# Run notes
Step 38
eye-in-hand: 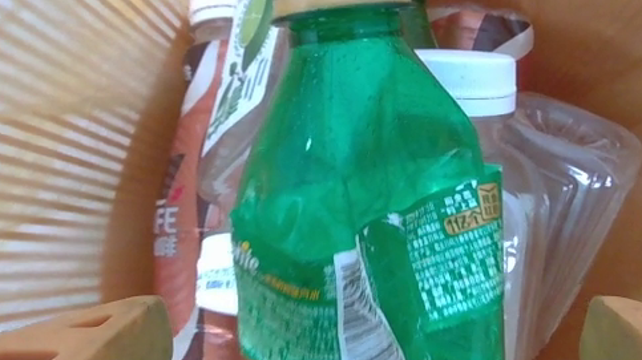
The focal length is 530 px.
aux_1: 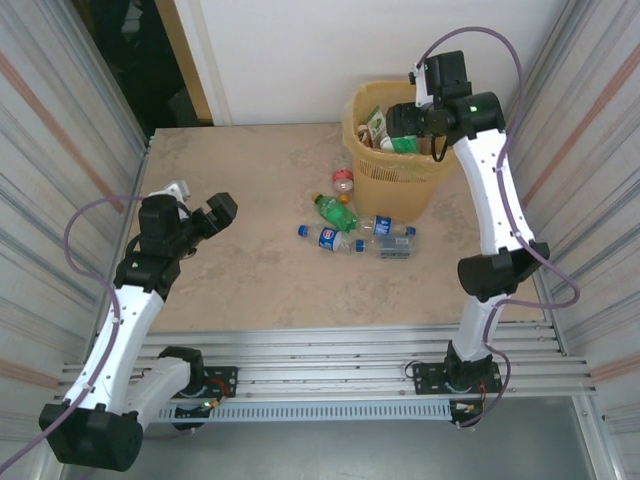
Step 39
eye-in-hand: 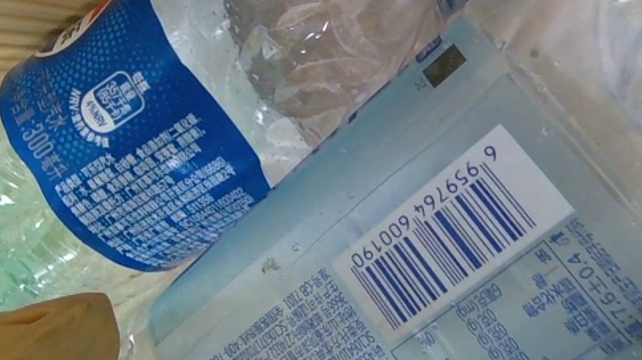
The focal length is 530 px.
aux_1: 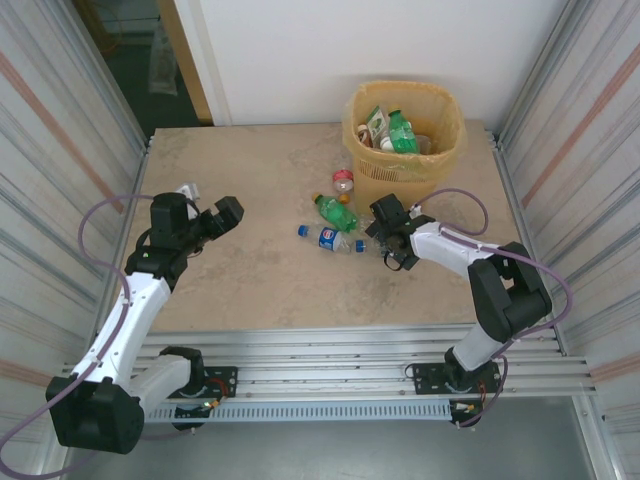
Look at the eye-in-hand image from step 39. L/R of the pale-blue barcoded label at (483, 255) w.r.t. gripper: right
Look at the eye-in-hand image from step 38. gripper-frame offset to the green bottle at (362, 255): left 0.1 inches, up 0.2 inches and forward 0.4 inches
